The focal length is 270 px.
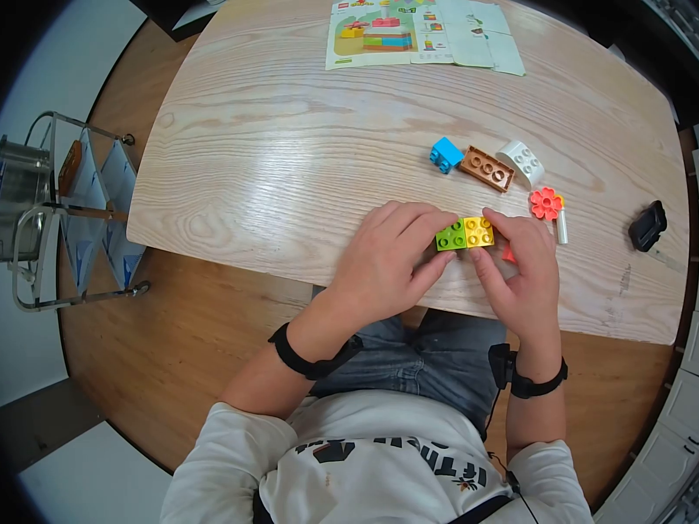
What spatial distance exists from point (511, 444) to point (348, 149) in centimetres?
48.0

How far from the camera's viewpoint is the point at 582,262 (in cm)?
25.5

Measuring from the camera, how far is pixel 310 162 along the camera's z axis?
1.032ft

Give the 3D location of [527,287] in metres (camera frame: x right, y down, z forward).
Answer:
(0.168, 0.022, 0.216)

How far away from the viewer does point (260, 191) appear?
328mm

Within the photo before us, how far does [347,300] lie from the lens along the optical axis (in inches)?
10.01

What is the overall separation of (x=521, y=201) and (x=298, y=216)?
272 millimetres

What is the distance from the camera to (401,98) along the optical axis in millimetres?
294

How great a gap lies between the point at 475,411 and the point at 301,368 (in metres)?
0.33

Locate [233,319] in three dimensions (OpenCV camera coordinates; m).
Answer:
(-0.550, 0.260, 1.169)

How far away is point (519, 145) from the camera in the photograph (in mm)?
256

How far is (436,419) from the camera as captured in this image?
0.992 feet

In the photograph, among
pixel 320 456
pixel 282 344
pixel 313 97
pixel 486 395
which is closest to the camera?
pixel 320 456

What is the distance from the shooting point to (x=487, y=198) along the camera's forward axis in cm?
28.0

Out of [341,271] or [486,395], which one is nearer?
[341,271]

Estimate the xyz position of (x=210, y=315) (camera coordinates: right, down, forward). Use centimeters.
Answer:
(-68.9, 24.9, 118.2)

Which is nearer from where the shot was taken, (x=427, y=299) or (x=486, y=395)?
(x=427, y=299)

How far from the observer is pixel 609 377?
0.81 meters

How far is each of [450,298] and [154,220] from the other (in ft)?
1.52

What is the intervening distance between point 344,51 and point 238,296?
106.8cm

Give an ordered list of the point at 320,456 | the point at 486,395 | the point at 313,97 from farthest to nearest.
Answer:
the point at 486,395
the point at 313,97
the point at 320,456

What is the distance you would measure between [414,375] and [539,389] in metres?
0.22

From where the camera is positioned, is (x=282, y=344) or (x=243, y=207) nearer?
(x=282, y=344)
